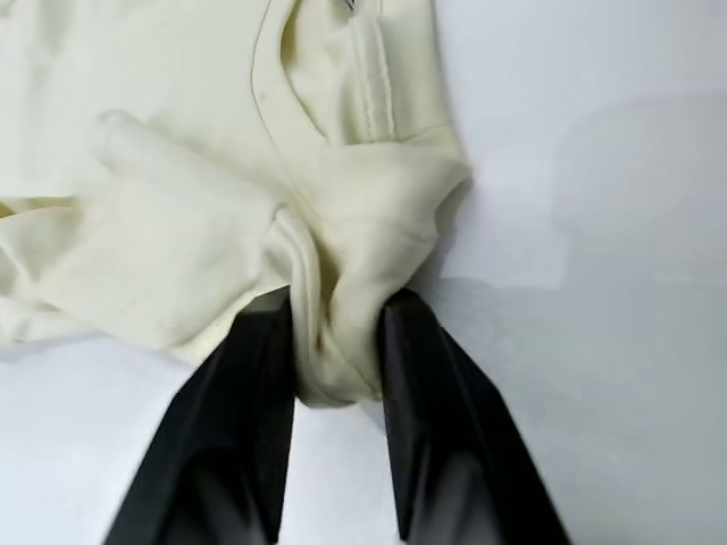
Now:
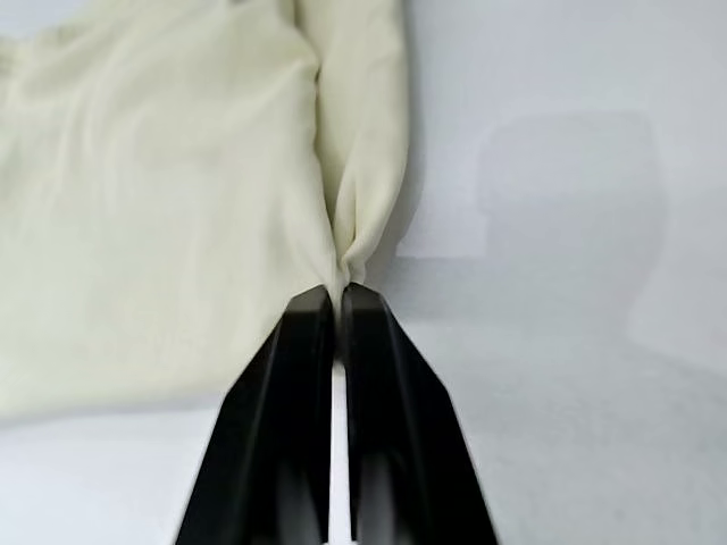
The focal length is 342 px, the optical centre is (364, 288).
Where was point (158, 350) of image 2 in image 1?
[54, 276]
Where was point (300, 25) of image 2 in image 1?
out of view
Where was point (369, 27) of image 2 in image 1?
out of view
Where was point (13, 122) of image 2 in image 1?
out of view
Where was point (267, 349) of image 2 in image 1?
on the gripper
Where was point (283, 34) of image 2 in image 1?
out of view
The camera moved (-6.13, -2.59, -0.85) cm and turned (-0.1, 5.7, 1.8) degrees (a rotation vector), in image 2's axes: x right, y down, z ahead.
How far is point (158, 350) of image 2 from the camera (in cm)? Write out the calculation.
Match in image 1: (54, 276)
Lens distortion: small
Without the rotation = (54, 276) rotated by (0.1, -5.7, -1.8) degrees = (-15, 285)
Parallax in x = -15 - 158 = -173 px
Pixels from centre = -15 - 364 = -379 px
Depth = (focal length * move right - pixels from centre * move ahead) / parallax = (342 * (-6.13) - (-379) * (-0.85)) / (-173) = (-2096.46 - 322.15) / (-173) = -2418.61 / (-173) = 14.0 cm
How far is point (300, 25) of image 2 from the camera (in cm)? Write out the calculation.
Match in image 1: out of view, so can't triangulate
Estimated depth ≈ 14.4 cm
